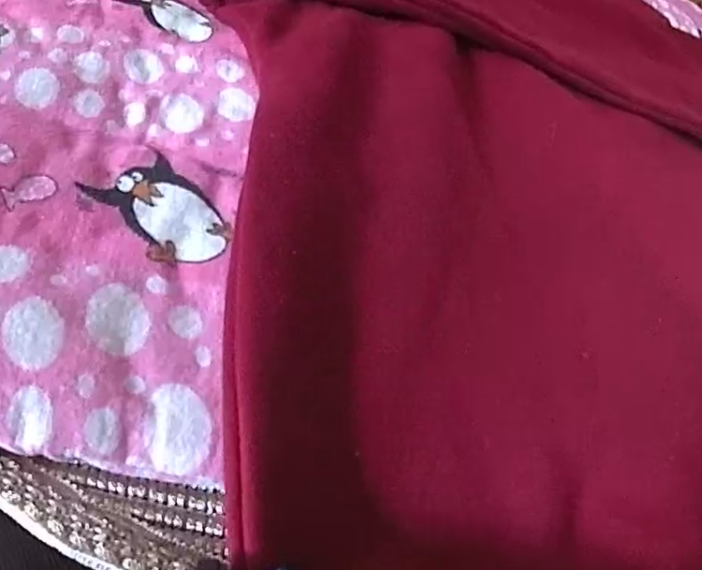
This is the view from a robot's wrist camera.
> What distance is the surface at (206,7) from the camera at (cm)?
Looks like 27.5 cm.
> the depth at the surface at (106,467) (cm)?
13.4 cm or so.
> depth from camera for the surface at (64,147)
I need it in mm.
The depth is 188 mm.
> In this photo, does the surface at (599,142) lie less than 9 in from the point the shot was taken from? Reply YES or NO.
NO
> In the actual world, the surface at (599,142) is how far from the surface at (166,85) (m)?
~0.219 m
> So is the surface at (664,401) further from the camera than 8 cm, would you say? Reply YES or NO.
YES
